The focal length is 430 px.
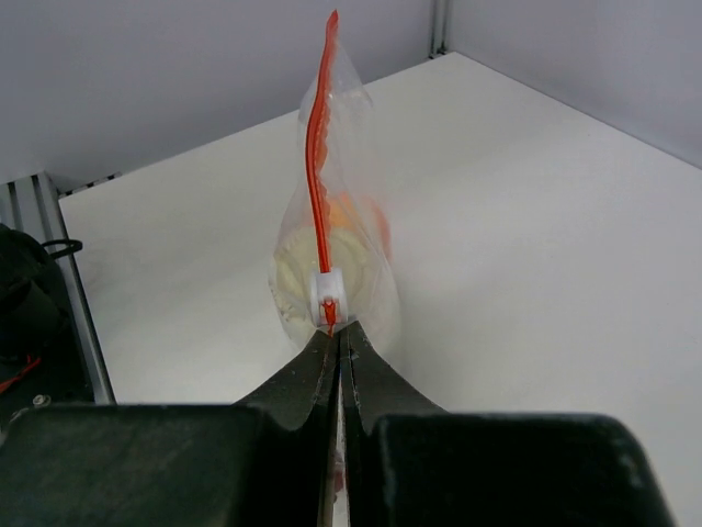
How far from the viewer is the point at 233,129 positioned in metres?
0.726

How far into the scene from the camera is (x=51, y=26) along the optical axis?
1.699ft

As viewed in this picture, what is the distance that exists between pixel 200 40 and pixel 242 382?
50.5 centimetres

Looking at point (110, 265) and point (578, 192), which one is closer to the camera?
point (110, 265)

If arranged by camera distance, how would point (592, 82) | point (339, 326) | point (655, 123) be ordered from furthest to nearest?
point (592, 82), point (655, 123), point (339, 326)

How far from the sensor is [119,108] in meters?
0.614

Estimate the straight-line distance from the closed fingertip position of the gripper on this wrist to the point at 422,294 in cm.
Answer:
29.1

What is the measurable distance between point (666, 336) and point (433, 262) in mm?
220

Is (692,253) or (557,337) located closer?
(557,337)

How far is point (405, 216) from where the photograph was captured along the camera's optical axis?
507 mm

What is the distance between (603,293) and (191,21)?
0.623m

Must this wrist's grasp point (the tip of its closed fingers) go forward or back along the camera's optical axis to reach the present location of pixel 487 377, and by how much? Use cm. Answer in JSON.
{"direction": "forward", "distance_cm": 21.8}

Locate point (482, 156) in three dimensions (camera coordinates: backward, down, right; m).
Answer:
(-0.577, -0.149, 0.177)

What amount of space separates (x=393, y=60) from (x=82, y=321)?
689mm

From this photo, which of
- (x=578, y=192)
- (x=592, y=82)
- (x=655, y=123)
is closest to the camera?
(x=578, y=192)

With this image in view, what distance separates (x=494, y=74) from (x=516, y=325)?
0.517 m

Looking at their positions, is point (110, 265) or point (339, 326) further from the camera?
point (110, 265)

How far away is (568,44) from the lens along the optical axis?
0.624 meters

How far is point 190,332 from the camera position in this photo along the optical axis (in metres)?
0.417

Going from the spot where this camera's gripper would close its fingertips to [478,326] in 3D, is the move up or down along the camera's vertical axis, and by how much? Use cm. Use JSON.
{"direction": "down", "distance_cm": 3.6}

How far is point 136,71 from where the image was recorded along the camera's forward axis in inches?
23.50

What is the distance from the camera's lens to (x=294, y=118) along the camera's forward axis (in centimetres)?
67.0

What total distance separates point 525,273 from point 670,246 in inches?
6.47

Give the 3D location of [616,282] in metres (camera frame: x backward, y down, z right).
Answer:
(-0.425, 0.016, 0.266)

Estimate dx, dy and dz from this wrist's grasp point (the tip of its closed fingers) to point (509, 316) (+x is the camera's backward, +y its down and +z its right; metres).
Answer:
(-0.257, 0.027, 0.154)

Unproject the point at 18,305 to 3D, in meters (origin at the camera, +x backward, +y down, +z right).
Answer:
(-0.363, 0.033, -0.285)

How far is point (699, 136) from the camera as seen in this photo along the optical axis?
539mm
